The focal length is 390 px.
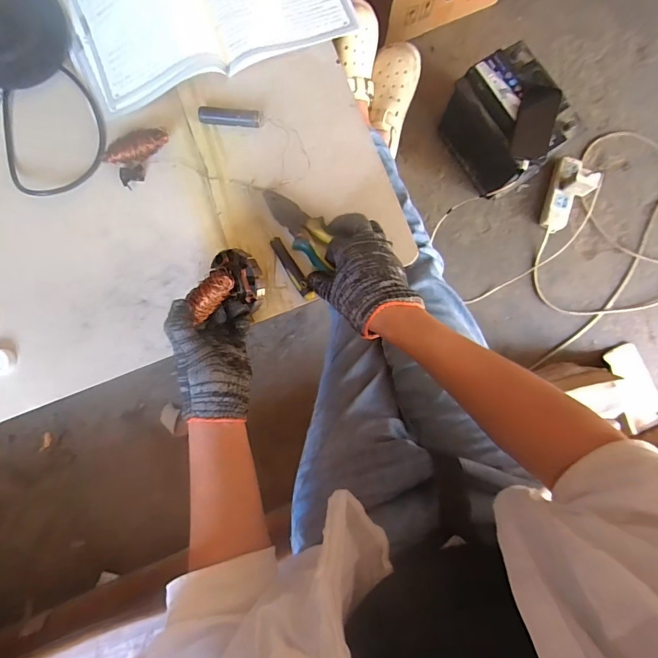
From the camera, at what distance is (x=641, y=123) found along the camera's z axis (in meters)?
1.036

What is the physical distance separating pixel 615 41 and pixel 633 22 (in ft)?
0.234

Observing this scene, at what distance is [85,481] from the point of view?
0.915 metres

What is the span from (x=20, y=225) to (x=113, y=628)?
22.43 inches

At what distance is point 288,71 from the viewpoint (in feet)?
1.667

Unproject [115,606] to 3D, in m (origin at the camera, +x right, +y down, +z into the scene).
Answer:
(-0.413, 0.536, 0.759)

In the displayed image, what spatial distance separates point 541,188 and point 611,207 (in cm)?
17.9

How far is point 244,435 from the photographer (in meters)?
0.407

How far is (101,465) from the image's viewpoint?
92.5cm

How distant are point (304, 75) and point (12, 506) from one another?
1061 millimetres

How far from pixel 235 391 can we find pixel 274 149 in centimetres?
30.1

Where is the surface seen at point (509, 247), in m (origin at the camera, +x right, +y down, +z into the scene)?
(0.428, -0.194, 0.933)

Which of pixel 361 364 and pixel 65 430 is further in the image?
pixel 65 430

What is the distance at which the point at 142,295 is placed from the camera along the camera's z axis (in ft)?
1.595

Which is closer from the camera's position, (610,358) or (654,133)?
(610,358)

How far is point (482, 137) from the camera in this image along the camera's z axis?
2.673ft

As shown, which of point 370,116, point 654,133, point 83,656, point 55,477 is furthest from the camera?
point 654,133

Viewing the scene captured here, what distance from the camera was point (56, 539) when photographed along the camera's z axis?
2.930 ft

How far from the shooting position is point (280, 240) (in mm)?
482

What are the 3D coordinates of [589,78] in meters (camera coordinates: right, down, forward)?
(0.648, -0.623, 0.978)

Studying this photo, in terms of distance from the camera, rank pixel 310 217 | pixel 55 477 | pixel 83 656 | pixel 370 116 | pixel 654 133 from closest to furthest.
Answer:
pixel 310 217 → pixel 83 656 → pixel 370 116 → pixel 55 477 → pixel 654 133

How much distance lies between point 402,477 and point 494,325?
57.1 centimetres
